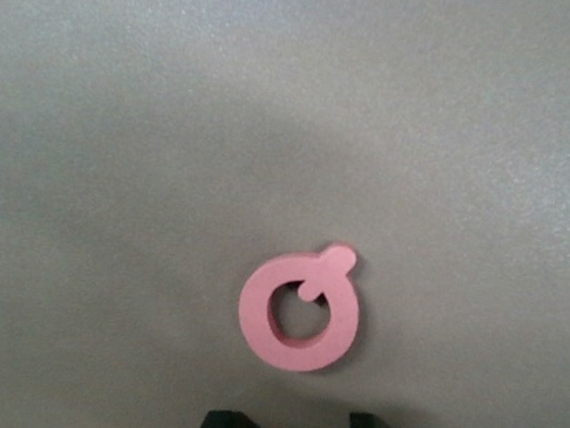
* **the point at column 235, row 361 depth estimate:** 0.153 meters
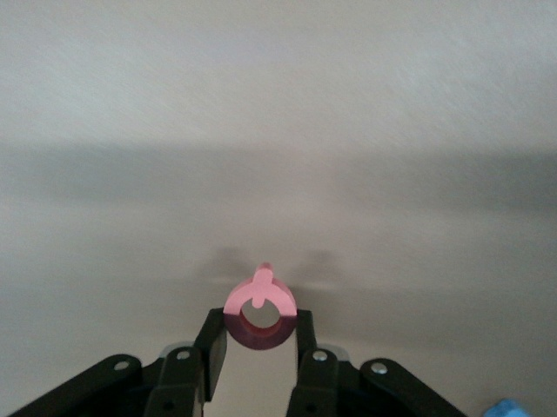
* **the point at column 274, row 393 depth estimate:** 0.207 meters
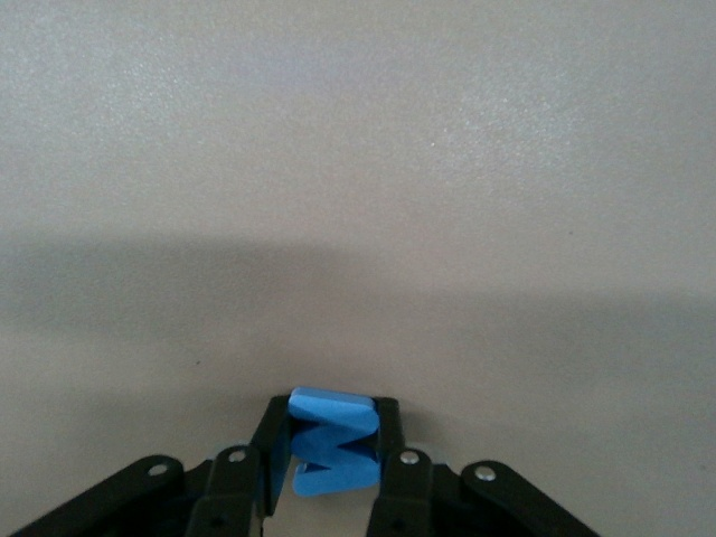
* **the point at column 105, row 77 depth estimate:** 0.136 meters
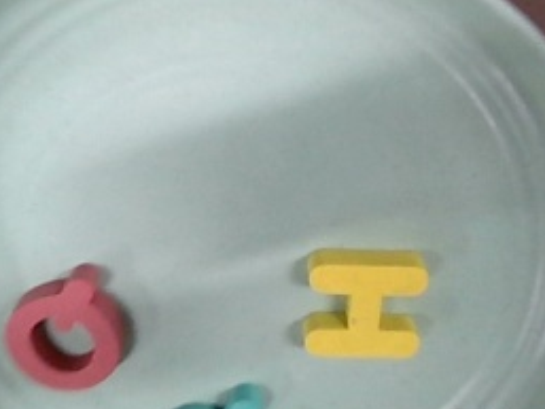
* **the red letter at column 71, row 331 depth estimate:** 0.239 meters
